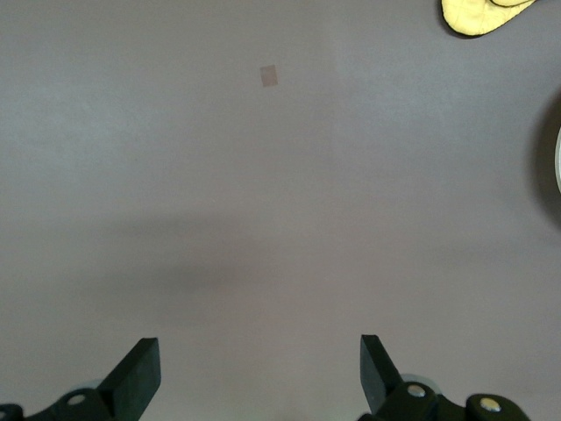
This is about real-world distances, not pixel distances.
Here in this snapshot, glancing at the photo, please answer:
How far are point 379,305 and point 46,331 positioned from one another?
0.60 meters

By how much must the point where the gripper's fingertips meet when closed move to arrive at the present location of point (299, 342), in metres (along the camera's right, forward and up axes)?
(0.039, 0.435, -0.164)

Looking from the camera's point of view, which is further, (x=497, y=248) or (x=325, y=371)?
(x=325, y=371)

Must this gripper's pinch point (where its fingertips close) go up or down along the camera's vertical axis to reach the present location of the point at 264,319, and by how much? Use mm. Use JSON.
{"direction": "down", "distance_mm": 122}

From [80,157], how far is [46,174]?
0.07 metres

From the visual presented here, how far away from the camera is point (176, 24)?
511 millimetres

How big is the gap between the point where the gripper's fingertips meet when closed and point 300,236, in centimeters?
40.1

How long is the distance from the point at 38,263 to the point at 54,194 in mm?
130

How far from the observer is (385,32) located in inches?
19.81

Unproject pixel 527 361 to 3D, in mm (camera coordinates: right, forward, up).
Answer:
(428, 591, -259)

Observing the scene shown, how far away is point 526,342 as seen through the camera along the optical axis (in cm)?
58.4

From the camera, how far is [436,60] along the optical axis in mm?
507

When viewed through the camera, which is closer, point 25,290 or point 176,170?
point 176,170

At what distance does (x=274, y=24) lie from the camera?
19.95 inches

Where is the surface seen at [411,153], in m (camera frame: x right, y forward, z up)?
(0.202, 0.533, 0.095)

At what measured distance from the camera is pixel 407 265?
566 mm

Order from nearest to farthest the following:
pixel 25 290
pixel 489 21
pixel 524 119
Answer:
pixel 489 21
pixel 524 119
pixel 25 290

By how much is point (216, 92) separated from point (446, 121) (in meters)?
0.36

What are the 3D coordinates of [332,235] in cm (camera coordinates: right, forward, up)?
(8.1, 56.1, -3.5)

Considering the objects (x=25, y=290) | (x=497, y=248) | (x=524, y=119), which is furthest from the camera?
(x=25, y=290)

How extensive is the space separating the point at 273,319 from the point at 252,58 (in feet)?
1.41

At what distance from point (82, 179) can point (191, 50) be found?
0.28 m

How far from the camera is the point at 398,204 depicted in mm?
548

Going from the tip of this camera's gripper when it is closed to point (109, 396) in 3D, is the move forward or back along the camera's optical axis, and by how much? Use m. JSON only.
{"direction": "back", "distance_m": 0.052}

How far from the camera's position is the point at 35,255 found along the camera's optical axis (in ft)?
1.92

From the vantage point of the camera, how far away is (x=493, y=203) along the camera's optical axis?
0.54 m
